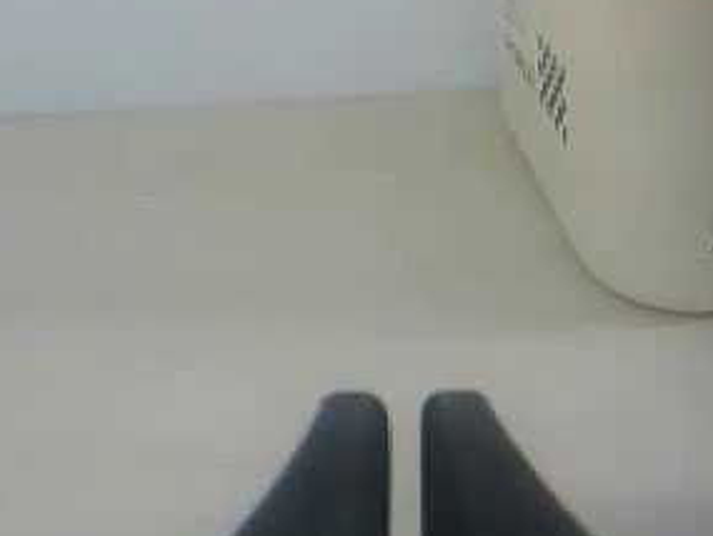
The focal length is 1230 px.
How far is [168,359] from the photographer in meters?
0.474

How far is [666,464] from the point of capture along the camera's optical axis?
40.7 cm

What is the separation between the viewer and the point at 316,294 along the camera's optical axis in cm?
50.6

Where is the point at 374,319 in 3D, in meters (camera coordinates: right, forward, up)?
(0.007, 0.490, -0.020)

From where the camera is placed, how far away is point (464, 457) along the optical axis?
101mm

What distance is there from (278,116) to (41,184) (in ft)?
0.428

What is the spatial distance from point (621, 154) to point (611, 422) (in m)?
0.098

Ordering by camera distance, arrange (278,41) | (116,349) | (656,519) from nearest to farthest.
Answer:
(656,519)
(116,349)
(278,41)

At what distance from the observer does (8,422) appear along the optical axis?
1.463 ft

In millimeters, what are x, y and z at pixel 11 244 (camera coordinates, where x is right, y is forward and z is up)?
(-153, 555, 11)

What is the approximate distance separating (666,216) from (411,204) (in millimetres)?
150

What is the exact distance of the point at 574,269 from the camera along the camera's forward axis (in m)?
0.513

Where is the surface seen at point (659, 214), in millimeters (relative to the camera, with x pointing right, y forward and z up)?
(112, 450, 20)

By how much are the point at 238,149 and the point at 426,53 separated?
0.113 metres

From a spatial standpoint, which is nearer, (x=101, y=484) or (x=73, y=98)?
(x=101, y=484)

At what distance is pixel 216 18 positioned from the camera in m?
0.635

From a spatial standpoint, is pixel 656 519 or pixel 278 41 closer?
pixel 656 519

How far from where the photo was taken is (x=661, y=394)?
0.438 metres

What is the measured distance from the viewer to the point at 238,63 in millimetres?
650

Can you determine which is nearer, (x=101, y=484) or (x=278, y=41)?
(x=101, y=484)

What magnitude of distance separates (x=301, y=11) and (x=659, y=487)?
33.6 cm

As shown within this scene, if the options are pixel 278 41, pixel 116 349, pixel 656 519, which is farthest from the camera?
pixel 278 41

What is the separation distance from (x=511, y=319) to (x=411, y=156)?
0.151 metres
